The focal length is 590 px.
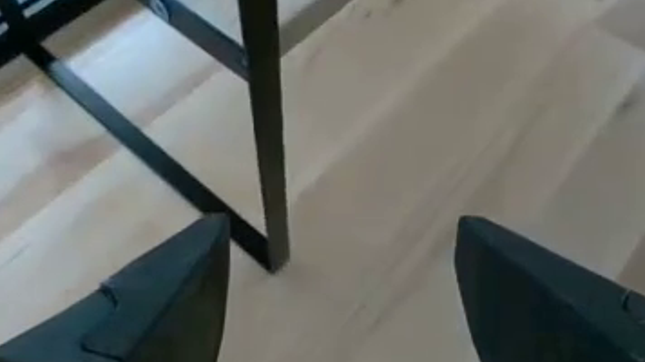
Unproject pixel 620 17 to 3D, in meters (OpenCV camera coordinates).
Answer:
(0.179, -0.099, 0.351)

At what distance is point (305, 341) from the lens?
0.256 metres

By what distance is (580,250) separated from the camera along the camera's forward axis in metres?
0.277

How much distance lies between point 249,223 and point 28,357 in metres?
0.222

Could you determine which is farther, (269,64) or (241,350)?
(241,350)

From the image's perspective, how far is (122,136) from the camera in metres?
0.304

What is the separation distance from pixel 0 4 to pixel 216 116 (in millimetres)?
129

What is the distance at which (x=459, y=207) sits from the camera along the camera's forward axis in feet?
0.944

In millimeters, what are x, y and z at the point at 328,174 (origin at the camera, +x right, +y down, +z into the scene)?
(3, -4, 295)

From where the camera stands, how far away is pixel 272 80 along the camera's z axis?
15.6cm

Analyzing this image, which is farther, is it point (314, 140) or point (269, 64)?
point (314, 140)

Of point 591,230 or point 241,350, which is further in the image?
point 591,230

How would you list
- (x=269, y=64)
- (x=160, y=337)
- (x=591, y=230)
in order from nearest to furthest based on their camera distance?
(x=160, y=337), (x=269, y=64), (x=591, y=230)

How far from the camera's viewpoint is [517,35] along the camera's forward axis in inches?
13.51

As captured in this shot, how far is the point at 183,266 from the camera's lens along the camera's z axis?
8.1 centimetres

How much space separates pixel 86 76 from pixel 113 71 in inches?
0.61

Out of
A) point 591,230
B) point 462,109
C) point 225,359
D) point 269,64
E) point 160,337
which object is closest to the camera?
point 160,337

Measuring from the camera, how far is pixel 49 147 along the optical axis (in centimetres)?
30.1

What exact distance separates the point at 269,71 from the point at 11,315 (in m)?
0.186

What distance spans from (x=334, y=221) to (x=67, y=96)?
16.4 centimetres

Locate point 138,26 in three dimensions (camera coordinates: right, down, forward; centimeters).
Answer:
(-11.1, -9.3, 34.3)

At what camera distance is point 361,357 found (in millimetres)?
253

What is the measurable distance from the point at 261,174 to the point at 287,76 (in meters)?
0.146
